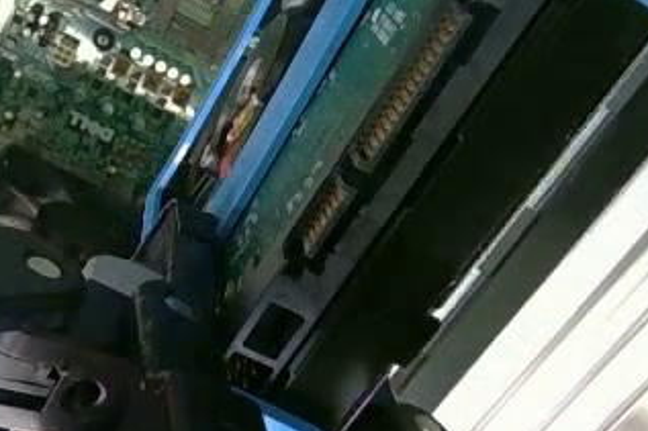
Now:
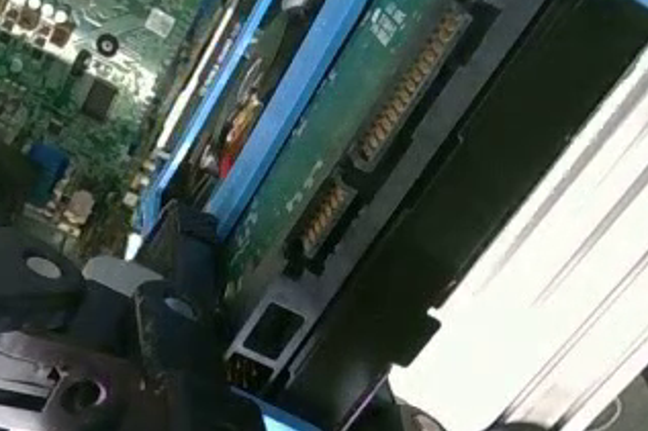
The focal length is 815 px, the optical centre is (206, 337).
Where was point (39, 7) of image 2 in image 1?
[166, 70]
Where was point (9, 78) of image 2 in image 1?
[128, 135]
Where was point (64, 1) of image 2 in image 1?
[187, 63]
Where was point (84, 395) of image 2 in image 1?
on the gripper
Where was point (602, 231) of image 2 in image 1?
out of view
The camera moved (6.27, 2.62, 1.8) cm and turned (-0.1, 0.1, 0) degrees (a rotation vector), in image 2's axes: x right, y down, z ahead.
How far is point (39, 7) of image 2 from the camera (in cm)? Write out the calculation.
Match in image 1: (166, 70)
Lens distortion: small
Corrected for the turn = (166, 70) rotated by (0.1, -0.1, 0) degrees = (165, 68)
Parallax in x = 165 − 39 = 126 px
Pixels from centre = 165 − 206 = -41 px
Depth = (focal length × move right − pixels from centre × move ahead) ÷ parallax = (815 × 6.27 − (-41) × 1.8) ÷ 126 = (5110.05 − (-73.8)) ÷ 126 = 5183.85 ÷ 126 = 41.1 cm
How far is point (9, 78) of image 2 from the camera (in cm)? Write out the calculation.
Match in image 1: (128, 135)
Lens distortion: small
Corrected for the turn = (128, 135) rotated by (0.1, -0.1, 0) degrees = (127, 133)
Parallax in x = 127 − 9 = 118 px
Pixels from centre = 127 − 206 = -79 px
Depth = (focal length × move right − pixels from centre × move ahead) ÷ parallax = (815 × 6.27 − (-79) × 1.8) ÷ 118 = (5110.05 − (-142.2)) ÷ 118 = 5252.25 ÷ 118 = 44.5 cm
